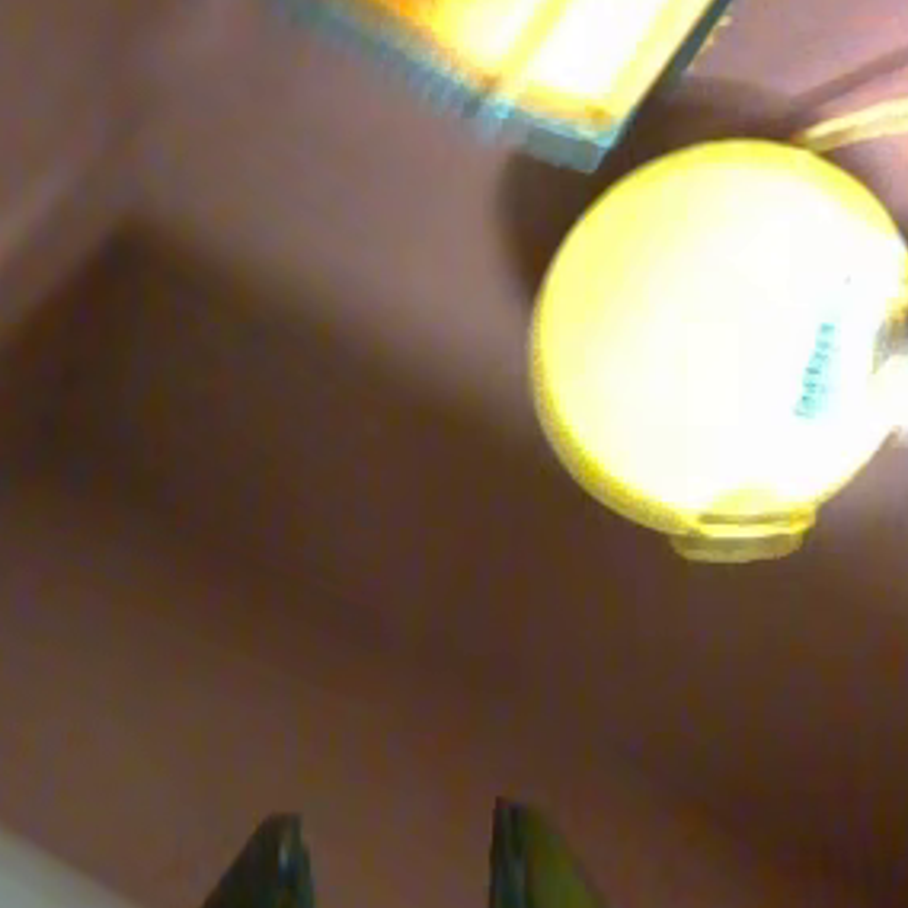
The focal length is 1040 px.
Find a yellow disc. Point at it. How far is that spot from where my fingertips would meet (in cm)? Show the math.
Where the fingertips would meet: at (369, 866), depth ≈ 9.5 cm
Yellow disc: at (733, 282), depth ≈ 14.0 cm
Ahead = object depth − fingertip depth = 14.0 − 9.5 = 4.5 cm
Right of the fingertips ≈ 4.9 cm
Down from the fingertips ≈ -6.2 cm
Distance = √(ahead² + right² + down²) = √(4.5² + 4.9² + (-6.2)²) = 9.1 cm
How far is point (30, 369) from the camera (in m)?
0.165
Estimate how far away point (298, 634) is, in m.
0.176
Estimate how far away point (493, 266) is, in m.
0.157
